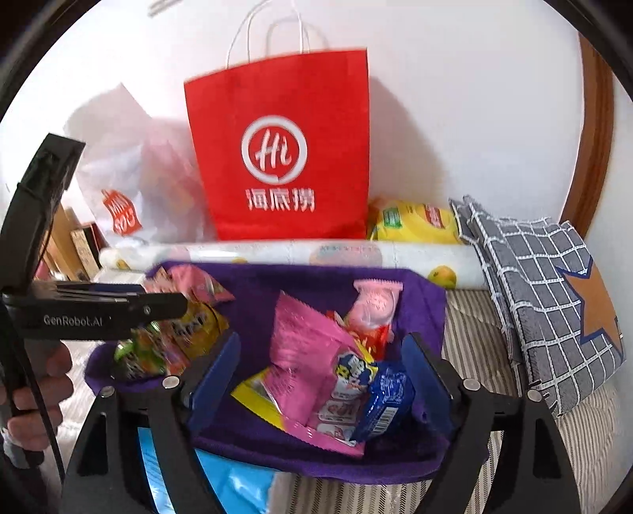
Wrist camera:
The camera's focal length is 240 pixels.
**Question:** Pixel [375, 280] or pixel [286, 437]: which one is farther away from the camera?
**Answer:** Pixel [375, 280]

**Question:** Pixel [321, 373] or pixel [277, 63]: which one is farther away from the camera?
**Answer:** Pixel [277, 63]

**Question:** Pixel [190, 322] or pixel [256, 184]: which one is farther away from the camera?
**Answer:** Pixel [256, 184]

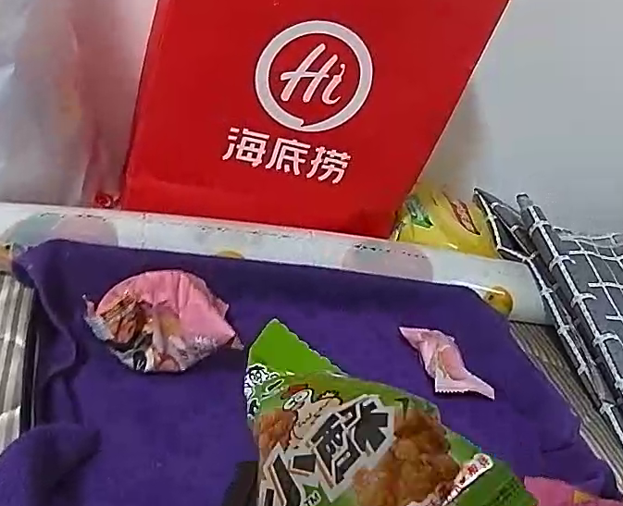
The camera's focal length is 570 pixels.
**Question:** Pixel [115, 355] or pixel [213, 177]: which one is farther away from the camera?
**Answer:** Pixel [213, 177]

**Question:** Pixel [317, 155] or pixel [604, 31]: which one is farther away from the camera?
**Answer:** Pixel [604, 31]

